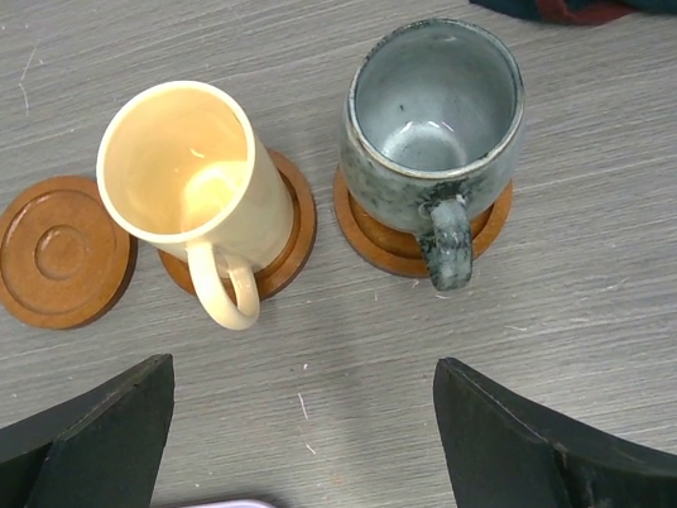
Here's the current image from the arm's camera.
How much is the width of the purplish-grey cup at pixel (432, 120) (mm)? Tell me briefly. The purplish-grey cup at pixel (432, 120) is approximately 85 mm in width.
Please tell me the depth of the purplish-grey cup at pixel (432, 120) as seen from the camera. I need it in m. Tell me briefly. In this image, the depth of the purplish-grey cup at pixel (432, 120) is roughly 0.301 m.
